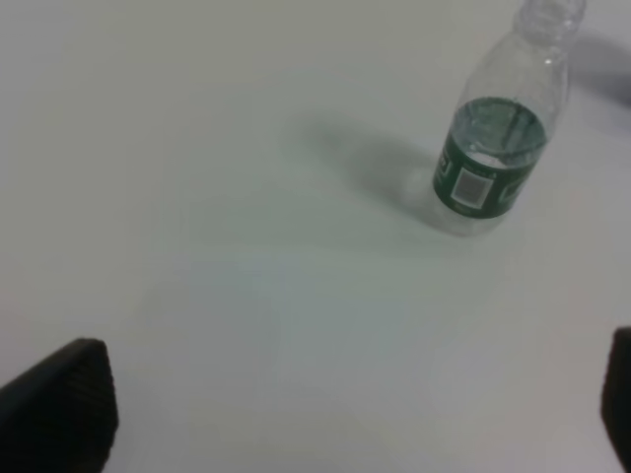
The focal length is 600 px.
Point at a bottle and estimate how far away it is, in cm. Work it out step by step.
Position in the image: (514, 99)
Opposite edges: (462, 94), (554, 130)
Size in the image = √((554 - 462)² + (130 - 94)²) = 99 px
Physical size ≈ 5.8 cm
Distance from the camera = focal length · physical size / size in the image = 600 · 5.8 / 99 = 35.2 cm
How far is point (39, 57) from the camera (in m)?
0.514
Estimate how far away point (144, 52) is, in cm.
52.5
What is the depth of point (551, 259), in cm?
42.6
